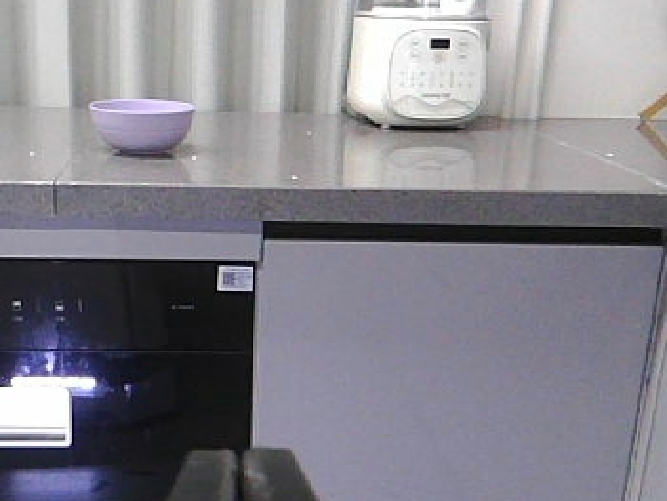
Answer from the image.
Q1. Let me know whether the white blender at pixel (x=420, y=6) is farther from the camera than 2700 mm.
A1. Nope

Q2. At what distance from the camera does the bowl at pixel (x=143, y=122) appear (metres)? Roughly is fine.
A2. 1.17

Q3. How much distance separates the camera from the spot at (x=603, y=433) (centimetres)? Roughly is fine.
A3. 119

